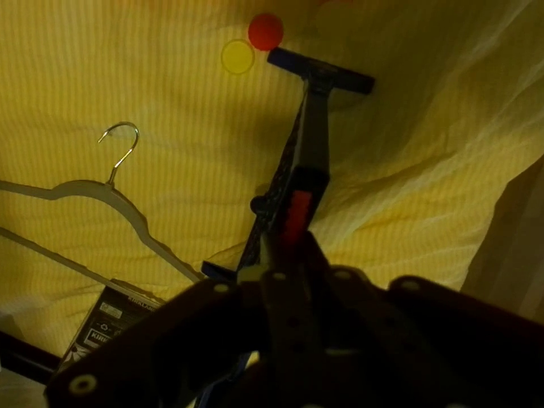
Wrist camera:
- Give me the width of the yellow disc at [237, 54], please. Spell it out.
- Three centimetres
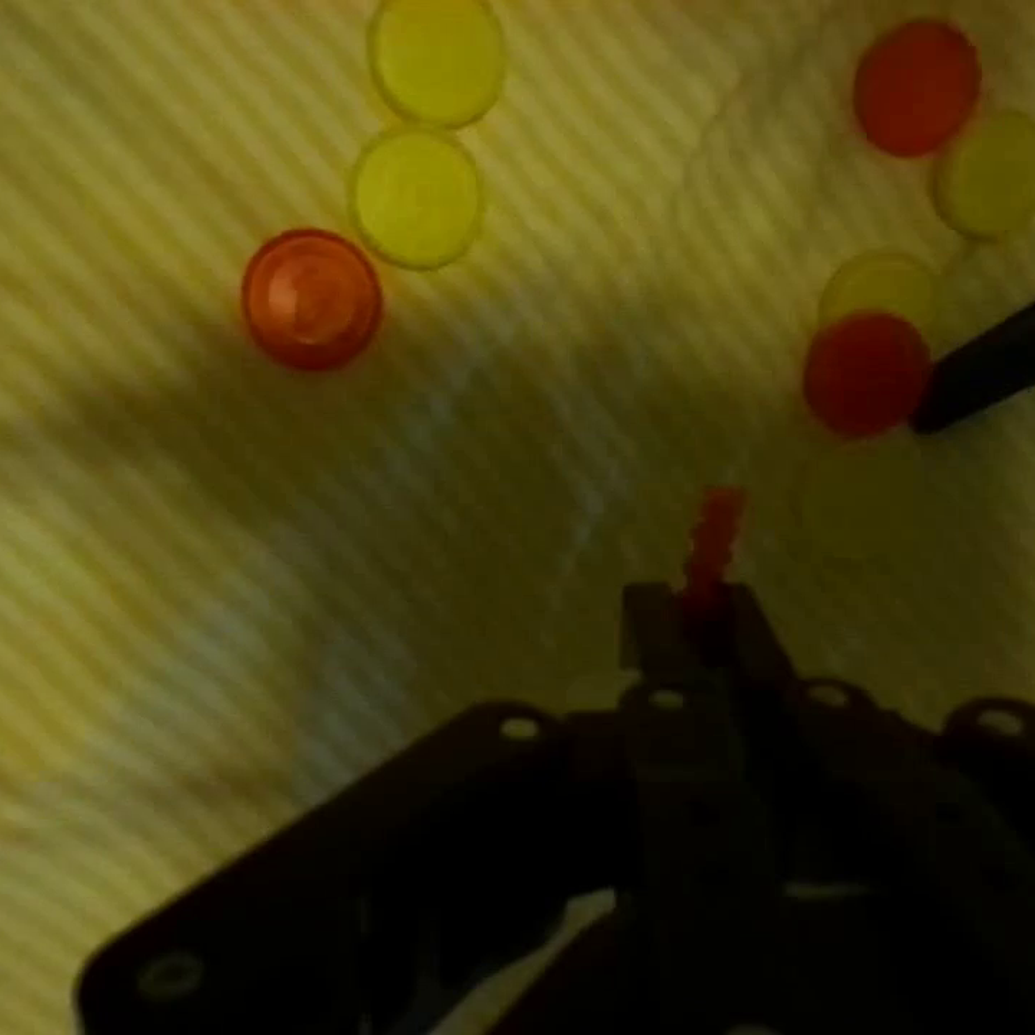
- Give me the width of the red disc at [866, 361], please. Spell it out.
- Three centimetres
